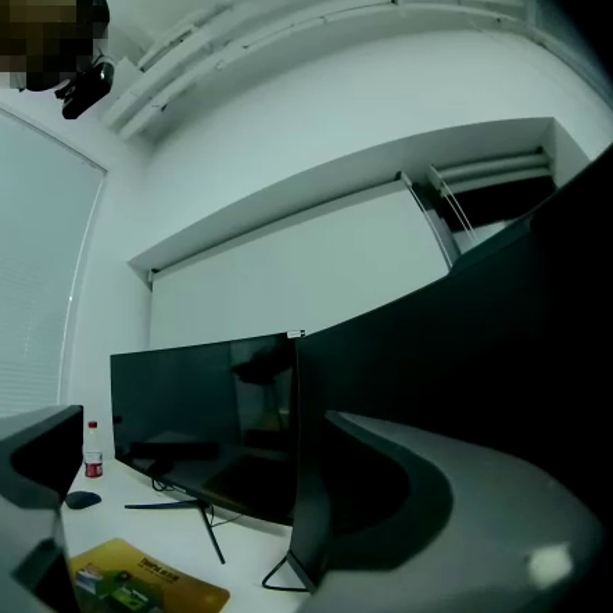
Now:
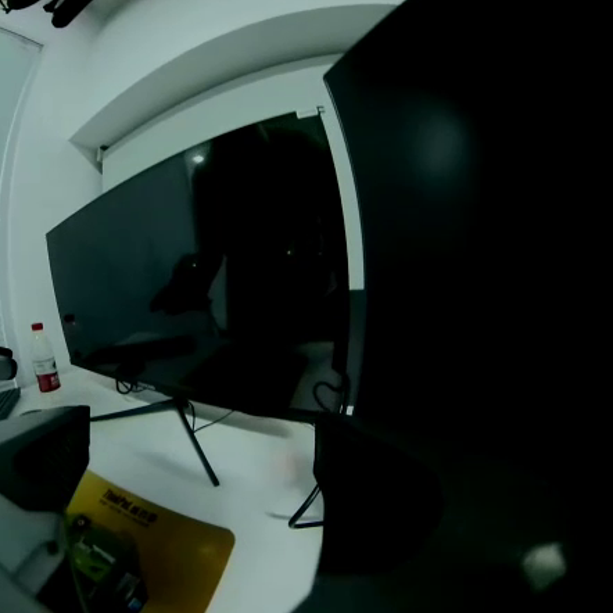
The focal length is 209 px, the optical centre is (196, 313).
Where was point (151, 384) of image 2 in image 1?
[181, 486]
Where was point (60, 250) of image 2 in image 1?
[122, 373]
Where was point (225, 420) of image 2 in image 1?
[236, 520]
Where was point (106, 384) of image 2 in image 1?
[143, 481]
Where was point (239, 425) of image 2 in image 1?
[246, 524]
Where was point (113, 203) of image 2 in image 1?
[169, 360]
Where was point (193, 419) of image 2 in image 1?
[212, 517]
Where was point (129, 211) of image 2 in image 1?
[180, 371]
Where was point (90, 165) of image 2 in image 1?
[143, 284]
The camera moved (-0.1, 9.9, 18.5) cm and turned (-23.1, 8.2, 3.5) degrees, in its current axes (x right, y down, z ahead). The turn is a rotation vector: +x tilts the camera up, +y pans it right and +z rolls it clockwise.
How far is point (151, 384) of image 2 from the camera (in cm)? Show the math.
In image 1: (181, 486)
Lens distortion: too large to triangulate
Estimated depth ≈ 35.8 cm
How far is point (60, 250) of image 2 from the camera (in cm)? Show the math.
In image 1: (122, 373)
Lens distortion: too large to triangulate
Estimated depth ≈ 43.1 cm
